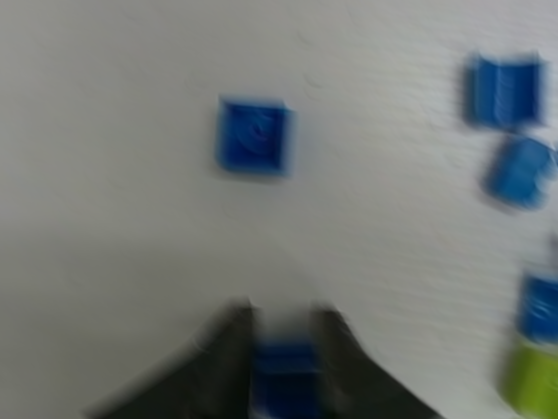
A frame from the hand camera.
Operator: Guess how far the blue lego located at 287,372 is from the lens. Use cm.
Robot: 14.6 cm.
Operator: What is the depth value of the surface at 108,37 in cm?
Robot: 15.5 cm.
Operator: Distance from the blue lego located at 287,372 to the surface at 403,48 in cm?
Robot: 8.5 cm.
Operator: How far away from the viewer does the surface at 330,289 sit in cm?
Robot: 15.2 cm.
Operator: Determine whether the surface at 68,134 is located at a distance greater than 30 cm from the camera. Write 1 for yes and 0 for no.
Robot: 0
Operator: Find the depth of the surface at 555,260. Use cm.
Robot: 14.8 cm.
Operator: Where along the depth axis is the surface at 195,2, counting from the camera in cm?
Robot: 15.4 cm.
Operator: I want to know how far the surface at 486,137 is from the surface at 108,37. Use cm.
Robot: 9.8 cm.
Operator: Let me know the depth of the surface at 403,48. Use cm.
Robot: 15.1 cm.
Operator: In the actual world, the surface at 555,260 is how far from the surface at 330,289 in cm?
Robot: 5.8 cm.
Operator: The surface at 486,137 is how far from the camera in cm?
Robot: 15.0 cm.
